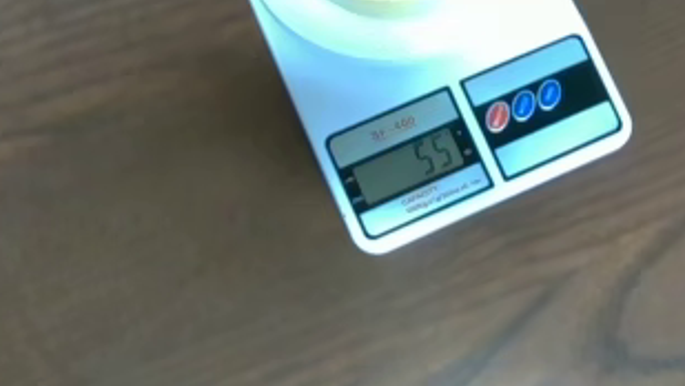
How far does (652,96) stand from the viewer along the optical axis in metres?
0.365

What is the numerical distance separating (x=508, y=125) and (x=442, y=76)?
41mm

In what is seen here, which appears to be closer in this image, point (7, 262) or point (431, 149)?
point (431, 149)

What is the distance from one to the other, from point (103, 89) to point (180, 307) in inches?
4.87

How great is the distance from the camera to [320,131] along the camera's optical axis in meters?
0.356

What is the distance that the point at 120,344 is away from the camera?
14.27 inches

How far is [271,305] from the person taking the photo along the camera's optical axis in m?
0.359

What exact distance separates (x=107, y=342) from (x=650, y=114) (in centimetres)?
29.7

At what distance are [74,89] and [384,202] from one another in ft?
0.584

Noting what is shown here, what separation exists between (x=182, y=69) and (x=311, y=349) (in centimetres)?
16.2

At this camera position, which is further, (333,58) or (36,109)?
(36,109)

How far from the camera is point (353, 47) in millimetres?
345

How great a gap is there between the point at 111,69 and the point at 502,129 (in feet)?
0.684

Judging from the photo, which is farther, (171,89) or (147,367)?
(171,89)

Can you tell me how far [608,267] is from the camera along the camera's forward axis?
1.134 ft

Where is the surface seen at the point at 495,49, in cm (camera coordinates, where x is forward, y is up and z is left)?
(35.6, 7.2, -7.7)

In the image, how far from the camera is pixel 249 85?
389 mm

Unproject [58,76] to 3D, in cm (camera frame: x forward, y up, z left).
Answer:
(40.1, 6.2, 14.8)

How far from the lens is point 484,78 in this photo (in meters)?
0.354

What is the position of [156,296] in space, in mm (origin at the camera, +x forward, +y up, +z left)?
(366, -50, 90)

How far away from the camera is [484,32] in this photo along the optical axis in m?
0.357
